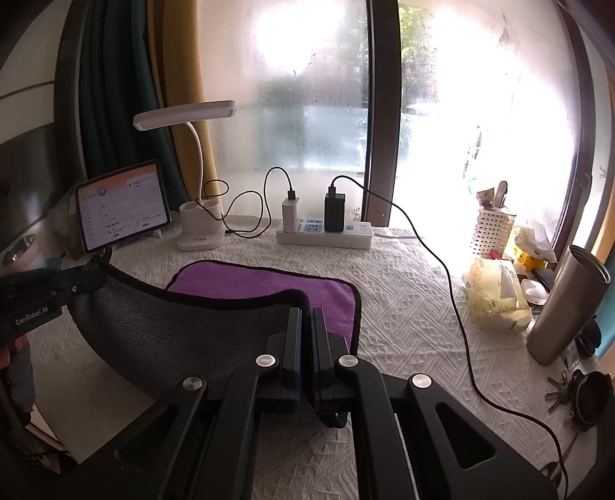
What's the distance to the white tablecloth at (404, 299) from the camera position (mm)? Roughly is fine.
325 millimetres, roughly.
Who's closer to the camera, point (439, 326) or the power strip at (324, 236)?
Point (439, 326) is closer to the camera.
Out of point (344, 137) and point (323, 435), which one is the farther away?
It's point (344, 137).
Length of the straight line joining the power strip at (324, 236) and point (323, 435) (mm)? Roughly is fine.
My estimate is 347 millimetres.
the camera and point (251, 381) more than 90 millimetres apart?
no
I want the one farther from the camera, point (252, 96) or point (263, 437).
The more distant is point (252, 96).
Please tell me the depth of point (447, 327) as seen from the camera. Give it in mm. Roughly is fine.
Around 268 millimetres.
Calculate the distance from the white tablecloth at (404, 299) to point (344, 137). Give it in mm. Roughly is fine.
Estimated: 437 millimetres.
